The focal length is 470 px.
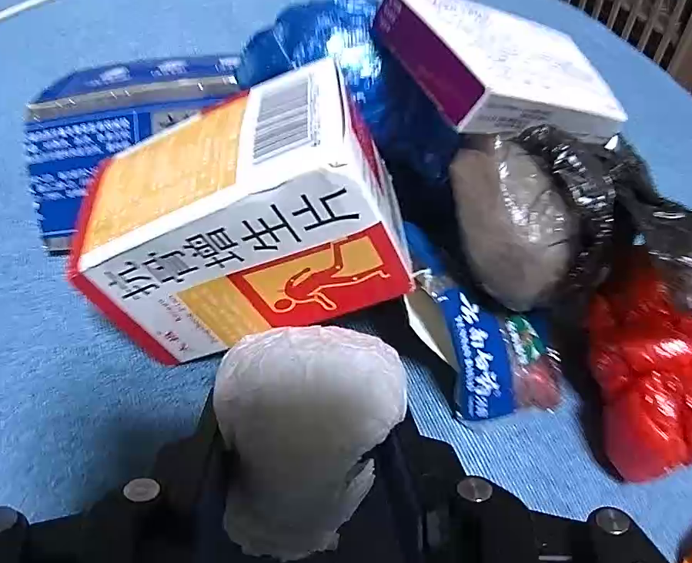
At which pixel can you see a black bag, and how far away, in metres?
(609, 198), 0.124 metres

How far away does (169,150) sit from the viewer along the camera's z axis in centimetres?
12.2

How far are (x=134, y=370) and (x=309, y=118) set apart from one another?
9.7cm

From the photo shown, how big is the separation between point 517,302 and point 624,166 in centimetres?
6.0

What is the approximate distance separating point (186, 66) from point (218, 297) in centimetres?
9.9

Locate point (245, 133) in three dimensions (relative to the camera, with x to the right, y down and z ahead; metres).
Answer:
(-0.024, -0.037, 0.112)

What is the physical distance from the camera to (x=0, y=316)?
5.63 inches

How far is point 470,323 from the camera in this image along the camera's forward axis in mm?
139

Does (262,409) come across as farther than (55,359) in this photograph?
No

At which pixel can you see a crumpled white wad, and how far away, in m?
(302, 413), 0.097 m

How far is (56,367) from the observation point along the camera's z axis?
13.7 centimetres

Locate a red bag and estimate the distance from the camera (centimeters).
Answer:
(663,374), 12.6 centimeters

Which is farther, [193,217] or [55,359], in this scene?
[55,359]

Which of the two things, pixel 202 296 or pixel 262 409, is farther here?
pixel 202 296

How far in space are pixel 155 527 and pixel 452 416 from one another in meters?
0.105

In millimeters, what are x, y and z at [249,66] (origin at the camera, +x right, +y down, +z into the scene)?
(-31, -71, 143)

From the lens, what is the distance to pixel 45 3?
0.326 m

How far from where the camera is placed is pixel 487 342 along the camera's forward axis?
13.9 cm

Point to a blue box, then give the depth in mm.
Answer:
[101,122], 146 mm

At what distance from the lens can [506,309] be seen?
0.143 meters

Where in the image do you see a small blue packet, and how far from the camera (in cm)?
[478,359], 13.7 cm

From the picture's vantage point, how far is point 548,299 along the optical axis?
137 mm
